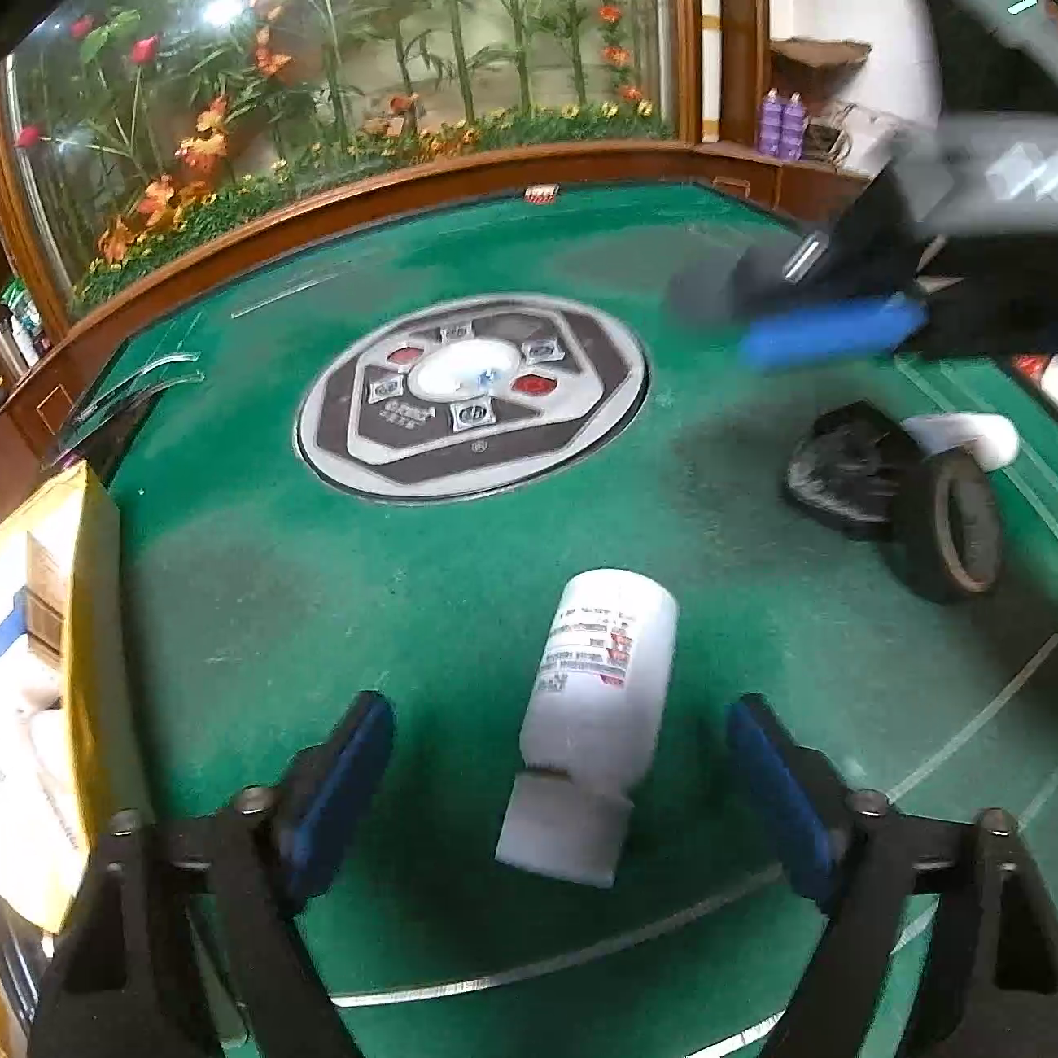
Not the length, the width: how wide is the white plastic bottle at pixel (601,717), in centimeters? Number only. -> 3.3
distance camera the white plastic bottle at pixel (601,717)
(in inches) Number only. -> 4.4
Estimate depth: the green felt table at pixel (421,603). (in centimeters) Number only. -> 16.9
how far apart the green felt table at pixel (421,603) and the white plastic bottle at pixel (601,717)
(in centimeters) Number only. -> 8.4
